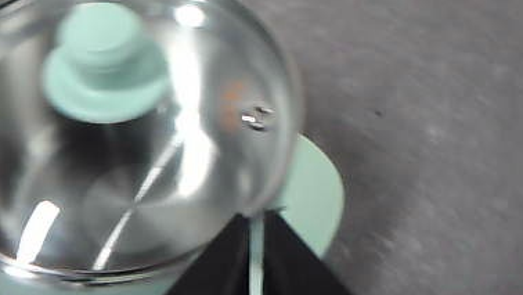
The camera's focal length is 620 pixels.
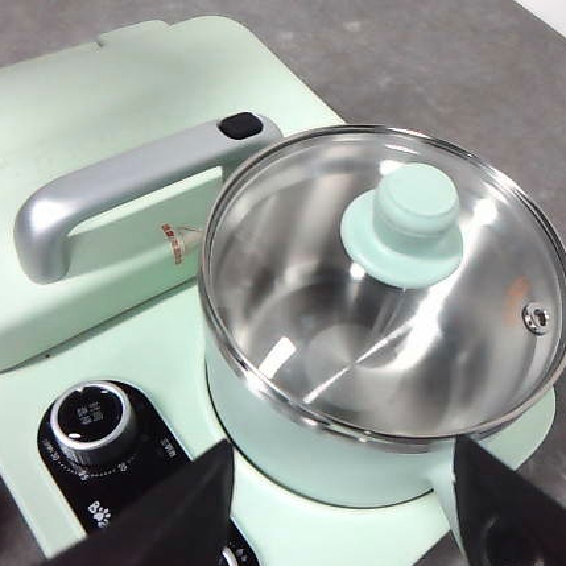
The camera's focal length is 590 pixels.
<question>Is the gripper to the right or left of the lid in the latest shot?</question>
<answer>left</answer>
